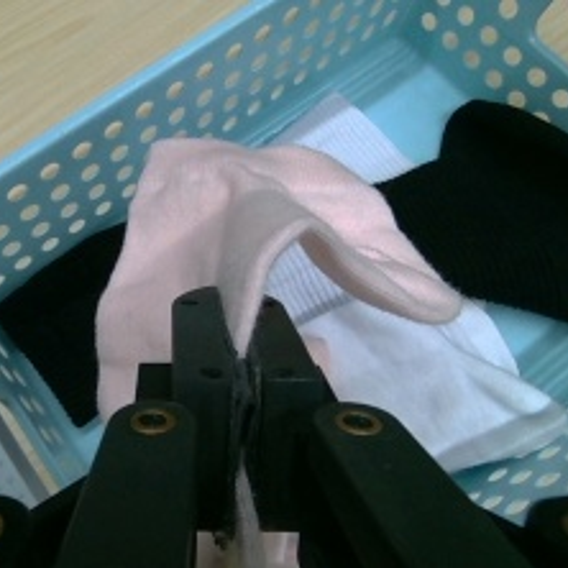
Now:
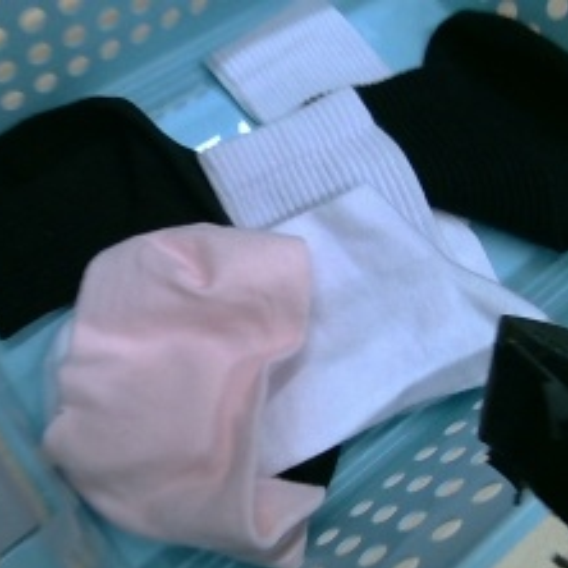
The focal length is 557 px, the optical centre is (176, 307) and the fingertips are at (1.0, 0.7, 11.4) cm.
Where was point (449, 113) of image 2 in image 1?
[461, 205]
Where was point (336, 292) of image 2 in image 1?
[358, 380]
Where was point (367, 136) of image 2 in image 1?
[383, 235]
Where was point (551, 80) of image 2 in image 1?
[560, 164]
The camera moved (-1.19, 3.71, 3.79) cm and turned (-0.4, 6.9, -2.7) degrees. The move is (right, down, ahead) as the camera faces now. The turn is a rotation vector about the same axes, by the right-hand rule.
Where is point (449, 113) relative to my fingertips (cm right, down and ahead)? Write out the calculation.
Same point in image 1: (461, 205)
Lens distortion: small
With the camera's turn undone = (461, 205) rotated by (0.4, -6.9, 2.7) degrees = (385, 218)
Disparity in y = 218 - 113 = 105 px
Pixels from centre = 218 - 307 = -89 px
Depth = (focal length * move down - pixels from centre * move ahead) / disparity = (557 * 3.71 - (-89) * 3.79) / 105 = (2066.47 - (-337.31)) / 105 = 2403.78 / 105 = 22.9 cm
Right of the camera = (x - centre x) * depth / focal length = (449 - 176) * 22.9 / 557 = 11.2 cm
Down from the camera = (y - centre y) * depth / focal length = (113 - 307) * 22.9 / 557 = -8.0 cm
From the fingertips = (right, down, depth) - fingertips = (11.2, -8.0, 22.9) - (1.0, 0.7, 11.4) = (10.2, -8.7, 11.5) cm
If I closed now, would that point be between the fingertips? no
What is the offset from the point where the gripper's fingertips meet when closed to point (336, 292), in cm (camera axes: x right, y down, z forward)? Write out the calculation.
Same point in image 1: (358, 380)
Lens distortion: small
With the camera's turn undone = (358, 380) rotated by (0.4, -6.9, 2.7) degrees = (283, 381)
Disparity in y = 381 - 292 = 89 px
Pixels from centre = 381 - 307 = 74 px
Depth = (focal length * move down - pixels from centre * move ahead) / disparity = (557 * 3.71 - 74 * 3.79) / 89 = (2066.47 - 280.46) / 89 = 1786.01 / 89 = 20.1 cm
Right of the camera = (x - centre x) * depth / focal length = (336 - 176) * 20.1 / 557 = 5.8 cm
Down from the camera = (y - centre y) * depth / focal length = (292 - 307) * 20.1 / 557 = -0.5 cm
From the fingertips = (right, down, depth) - fingertips = (5.8, -0.5, 20.1) - (1.0, 0.7, 11.4) = (4.8, -1.2, 8.7) cm
If I closed now, would that point be between the fingertips? no
